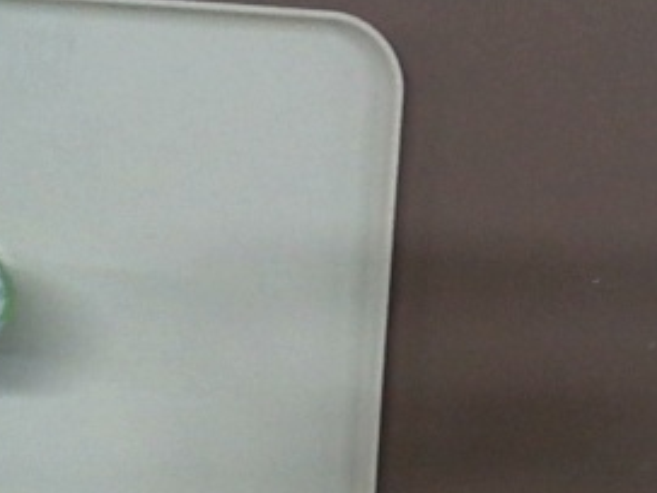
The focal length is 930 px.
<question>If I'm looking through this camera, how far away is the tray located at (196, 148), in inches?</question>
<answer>17.0 inches</answer>
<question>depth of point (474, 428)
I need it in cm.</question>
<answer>46.7 centimeters</answer>
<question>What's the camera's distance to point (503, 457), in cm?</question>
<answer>47.1 centimeters</answer>
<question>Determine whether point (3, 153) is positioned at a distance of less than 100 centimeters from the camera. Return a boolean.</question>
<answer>true</answer>
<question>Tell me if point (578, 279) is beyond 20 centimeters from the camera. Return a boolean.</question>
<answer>true</answer>
